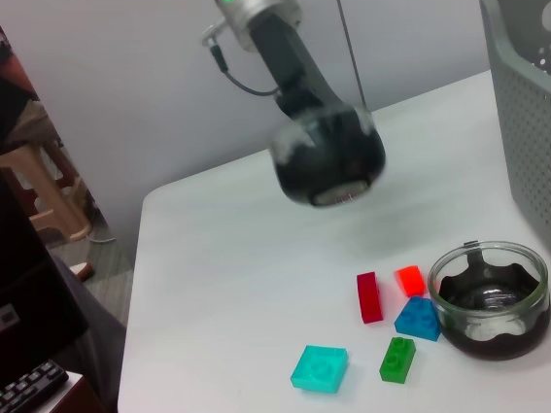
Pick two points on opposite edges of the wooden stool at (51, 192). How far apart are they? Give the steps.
Actual span ≈ 36.4 cm
Edge pixels: (23, 144), (78, 238)
Span in the image = sqrt((78 - 23)^2 + (238 - 144)^2) = 109 px
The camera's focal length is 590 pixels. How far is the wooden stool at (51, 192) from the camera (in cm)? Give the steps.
Depth = focal length * actual span / span in the image = 590 * 36.4 / 109 = 197.0 cm
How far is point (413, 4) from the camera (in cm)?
78.8
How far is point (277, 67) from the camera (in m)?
0.477
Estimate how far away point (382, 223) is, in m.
0.560
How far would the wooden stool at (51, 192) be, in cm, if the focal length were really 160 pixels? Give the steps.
Depth = focal length * actual span / span in the image = 160 * 36.4 / 109 = 53.4 cm
